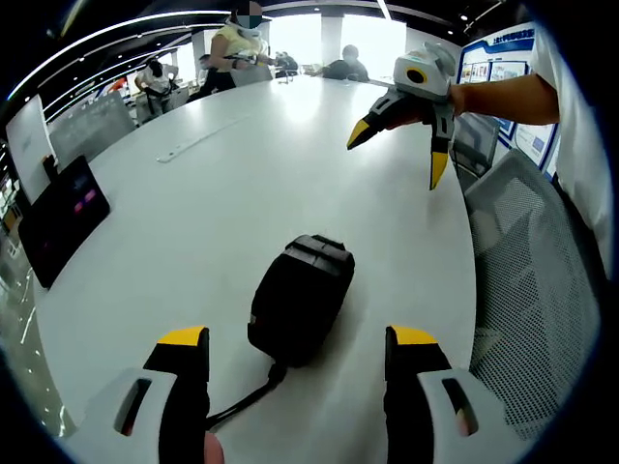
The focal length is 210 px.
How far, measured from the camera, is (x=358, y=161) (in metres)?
0.354

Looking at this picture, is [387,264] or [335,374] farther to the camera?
[387,264]

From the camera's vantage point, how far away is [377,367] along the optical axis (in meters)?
0.140

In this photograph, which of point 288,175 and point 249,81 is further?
point 249,81

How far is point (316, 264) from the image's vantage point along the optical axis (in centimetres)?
10.6

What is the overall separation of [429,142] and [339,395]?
2.109ft

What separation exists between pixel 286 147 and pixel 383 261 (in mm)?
292

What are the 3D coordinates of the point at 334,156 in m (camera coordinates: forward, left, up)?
(0.363, -0.055, 0.150)

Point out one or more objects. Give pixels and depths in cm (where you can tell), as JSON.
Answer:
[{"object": "grey mesh chair", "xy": [531, 290]}, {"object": "tape measure", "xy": [302, 298], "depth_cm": 9.8}]

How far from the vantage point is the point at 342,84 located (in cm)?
120.8

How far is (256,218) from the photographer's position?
0.248 metres

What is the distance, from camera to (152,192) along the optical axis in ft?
0.938

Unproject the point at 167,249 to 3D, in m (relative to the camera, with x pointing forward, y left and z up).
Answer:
(0.210, 0.168, -0.017)

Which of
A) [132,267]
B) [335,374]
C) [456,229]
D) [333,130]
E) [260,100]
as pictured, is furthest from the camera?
[260,100]

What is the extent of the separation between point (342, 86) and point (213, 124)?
1.052m

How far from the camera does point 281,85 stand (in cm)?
102.2

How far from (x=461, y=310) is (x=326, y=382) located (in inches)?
6.54

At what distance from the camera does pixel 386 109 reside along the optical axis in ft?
0.735
